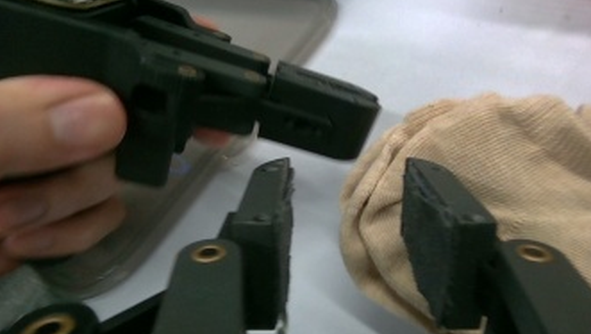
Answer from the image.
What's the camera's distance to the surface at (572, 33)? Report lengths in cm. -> 17.2cm
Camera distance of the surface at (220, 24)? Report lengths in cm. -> 29.9cm
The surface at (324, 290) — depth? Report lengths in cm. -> 14.4cm
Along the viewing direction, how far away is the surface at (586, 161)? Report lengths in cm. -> 9.2cm
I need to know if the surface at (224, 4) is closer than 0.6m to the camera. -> yes
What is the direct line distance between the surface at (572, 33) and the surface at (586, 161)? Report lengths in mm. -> 116mm
